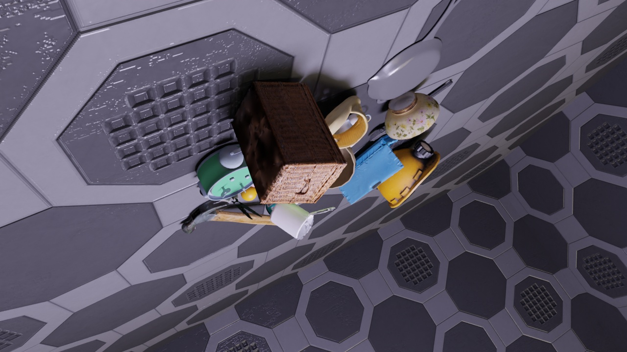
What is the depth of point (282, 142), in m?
0.701
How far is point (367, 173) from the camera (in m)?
1.327
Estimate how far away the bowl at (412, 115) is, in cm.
110.0
